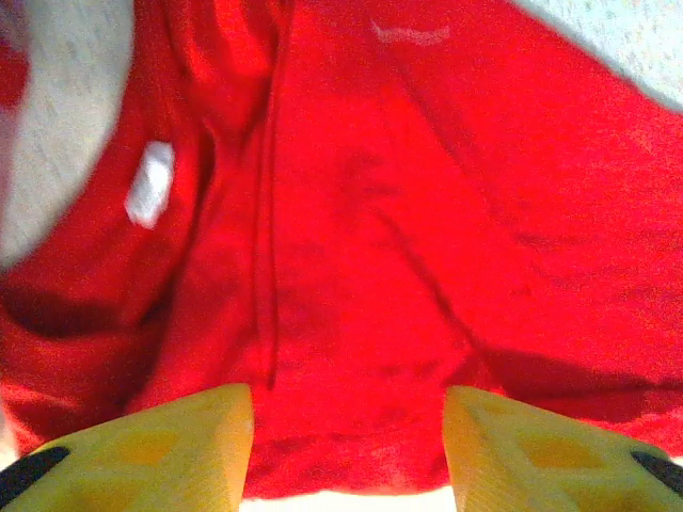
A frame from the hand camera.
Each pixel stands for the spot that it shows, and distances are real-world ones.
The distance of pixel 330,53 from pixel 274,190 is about 6 centimeters.
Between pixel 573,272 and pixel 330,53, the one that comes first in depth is pixel 330,53.
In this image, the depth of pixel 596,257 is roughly 25 centimeters.
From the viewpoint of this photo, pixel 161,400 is 17 centimeters away.
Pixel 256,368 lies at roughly 18 centimeters from the camera.
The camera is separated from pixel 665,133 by 24 centimeters.
